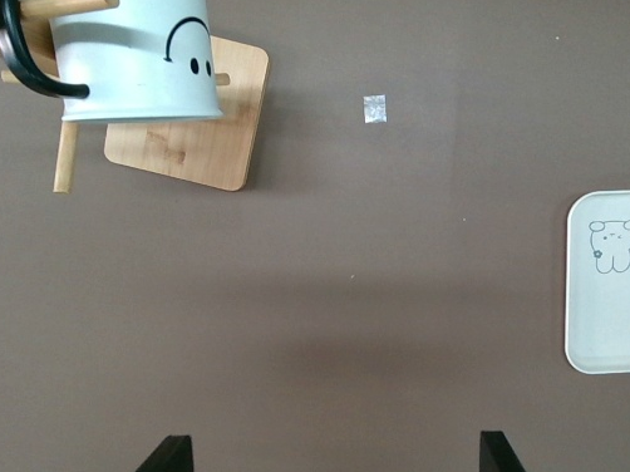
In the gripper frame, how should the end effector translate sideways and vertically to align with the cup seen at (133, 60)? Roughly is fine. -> 11 centimetres to the left; 16 centimetres up.
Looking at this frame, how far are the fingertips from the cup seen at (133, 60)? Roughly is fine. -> Roughly 21 centimetres.
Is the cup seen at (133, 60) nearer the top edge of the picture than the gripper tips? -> Yes.
